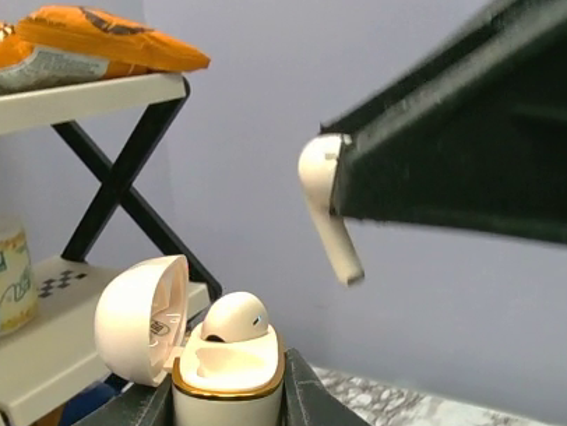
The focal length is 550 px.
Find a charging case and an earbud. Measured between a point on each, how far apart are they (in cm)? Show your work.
Charging case: pixel (226, 384), depth ≈ 10.5 cm
Earbud: pixel (235, 319), depth ≈ 12.8 cm
Offset across the image ≈ 1.2 cm
Depth offset = 12.8 − 10.5 = 2.3 cm
Total distance = √(offset across the image² + depth offset²) = √(1.2² + 2.3²) = 2.6 cm
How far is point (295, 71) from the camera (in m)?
0.71
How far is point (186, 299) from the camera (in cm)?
14.0
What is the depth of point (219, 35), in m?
0.75
